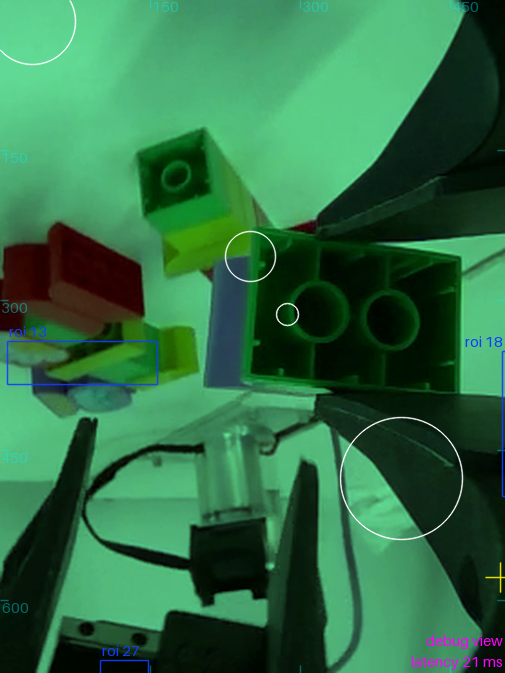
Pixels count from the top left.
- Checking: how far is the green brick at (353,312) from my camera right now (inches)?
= 5.9
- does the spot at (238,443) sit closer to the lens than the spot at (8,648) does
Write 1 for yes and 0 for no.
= 0
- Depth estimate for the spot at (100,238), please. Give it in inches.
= 14.0
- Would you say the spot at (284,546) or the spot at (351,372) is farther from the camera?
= spot at (284,546)
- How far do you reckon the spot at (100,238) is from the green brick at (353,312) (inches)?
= 9.1
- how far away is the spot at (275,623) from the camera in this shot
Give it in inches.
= 9.3
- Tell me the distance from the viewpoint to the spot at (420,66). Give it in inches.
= 10.6
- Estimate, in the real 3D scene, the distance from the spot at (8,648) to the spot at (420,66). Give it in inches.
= 9.6
